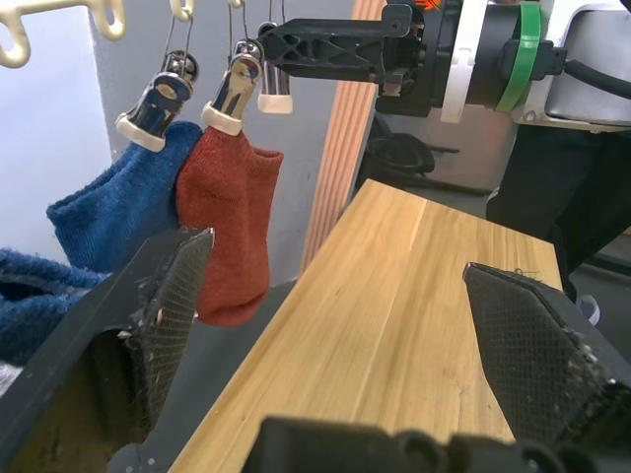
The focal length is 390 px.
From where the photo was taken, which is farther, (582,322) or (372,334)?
(372,334)

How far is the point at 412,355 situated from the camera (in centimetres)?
34.3

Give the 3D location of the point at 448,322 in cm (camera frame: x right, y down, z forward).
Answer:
(13.0, 8.7, 38.1)

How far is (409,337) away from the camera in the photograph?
35.7 cm

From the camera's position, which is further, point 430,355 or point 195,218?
point 430,355

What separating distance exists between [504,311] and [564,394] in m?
0.023

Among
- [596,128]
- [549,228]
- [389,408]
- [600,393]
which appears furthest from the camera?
[549,228]

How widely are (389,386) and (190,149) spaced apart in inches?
9.69

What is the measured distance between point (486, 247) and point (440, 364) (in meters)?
0.225

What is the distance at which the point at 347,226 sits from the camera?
1.573 ft

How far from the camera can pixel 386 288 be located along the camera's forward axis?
0.404 metres

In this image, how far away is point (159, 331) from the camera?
67 millimetres

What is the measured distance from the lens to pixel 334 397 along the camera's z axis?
0.996 ft

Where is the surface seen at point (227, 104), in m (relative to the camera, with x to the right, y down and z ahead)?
(-0.039, -0.057, 0.169)

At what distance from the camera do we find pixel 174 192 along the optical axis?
7.10 inches

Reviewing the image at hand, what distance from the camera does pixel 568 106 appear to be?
171mm

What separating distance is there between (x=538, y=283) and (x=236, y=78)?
137 mm

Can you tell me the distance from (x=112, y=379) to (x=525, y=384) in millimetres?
77

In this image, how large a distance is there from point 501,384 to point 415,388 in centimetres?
25.4

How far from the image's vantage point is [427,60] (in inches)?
6.76

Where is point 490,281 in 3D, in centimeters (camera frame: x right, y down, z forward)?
(4.3, 1.2, 9.5)

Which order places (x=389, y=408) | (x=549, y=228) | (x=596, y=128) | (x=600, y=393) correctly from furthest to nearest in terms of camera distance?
(x=549, y=228)
(x=389, y=408)
(x=596, y=128)
(x=600, y=393)
